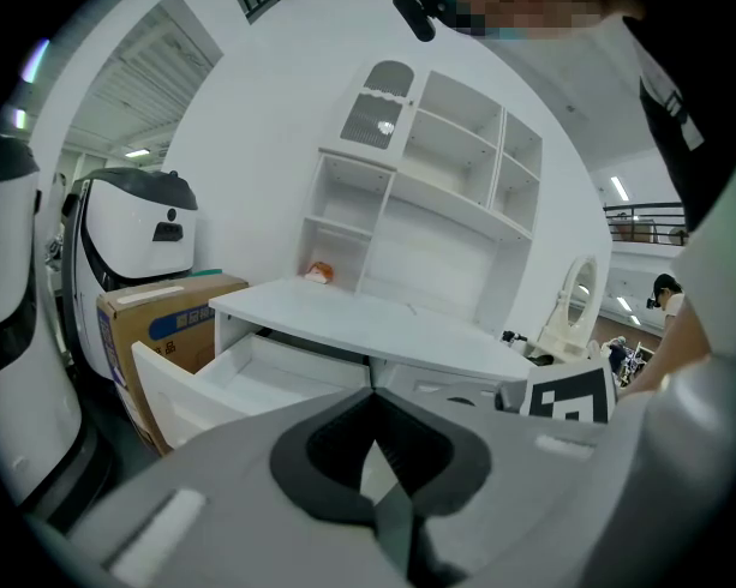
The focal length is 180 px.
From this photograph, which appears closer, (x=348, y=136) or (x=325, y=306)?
(x=325, y=306)

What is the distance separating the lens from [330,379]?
45.2 centimetres

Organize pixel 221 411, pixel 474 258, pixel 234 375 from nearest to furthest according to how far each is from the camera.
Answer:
pixel 221 411 → pixel 234 375 → pixel 474 258

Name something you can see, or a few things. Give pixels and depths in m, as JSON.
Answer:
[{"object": "drawer", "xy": [213, 379], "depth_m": 0.283}]

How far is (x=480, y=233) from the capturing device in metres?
0.873

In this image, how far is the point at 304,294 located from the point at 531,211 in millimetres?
1062

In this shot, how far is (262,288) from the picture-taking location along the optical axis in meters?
0.462

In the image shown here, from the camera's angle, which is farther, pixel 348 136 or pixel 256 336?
pixel 348 136

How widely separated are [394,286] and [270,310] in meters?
0.655

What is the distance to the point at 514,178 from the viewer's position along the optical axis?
0.681 m

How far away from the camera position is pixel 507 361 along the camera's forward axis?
1.460 ft

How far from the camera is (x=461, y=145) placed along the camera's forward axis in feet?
2.128

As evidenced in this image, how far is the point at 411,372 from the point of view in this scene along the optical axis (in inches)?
13.31

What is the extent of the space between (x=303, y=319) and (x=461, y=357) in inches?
14.73

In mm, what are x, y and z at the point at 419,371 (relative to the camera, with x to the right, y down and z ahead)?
(102, 154, 336)

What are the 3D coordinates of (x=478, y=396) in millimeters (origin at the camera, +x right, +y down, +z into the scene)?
(106, 98, 144)

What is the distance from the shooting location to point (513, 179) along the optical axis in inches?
27.37

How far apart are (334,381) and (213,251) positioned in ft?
3.213
